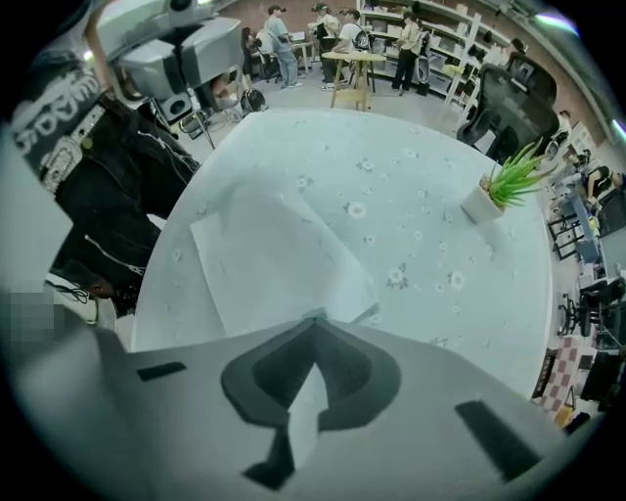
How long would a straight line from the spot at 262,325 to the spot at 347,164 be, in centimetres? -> Straight line: 22.9 cm.
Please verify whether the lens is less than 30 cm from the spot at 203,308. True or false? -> true
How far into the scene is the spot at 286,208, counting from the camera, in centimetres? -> Depth: 17.9 cm.
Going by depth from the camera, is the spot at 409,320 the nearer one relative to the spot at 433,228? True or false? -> true
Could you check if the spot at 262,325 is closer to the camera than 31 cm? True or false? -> true
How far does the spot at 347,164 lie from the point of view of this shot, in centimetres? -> Approximately 19.1 cm.
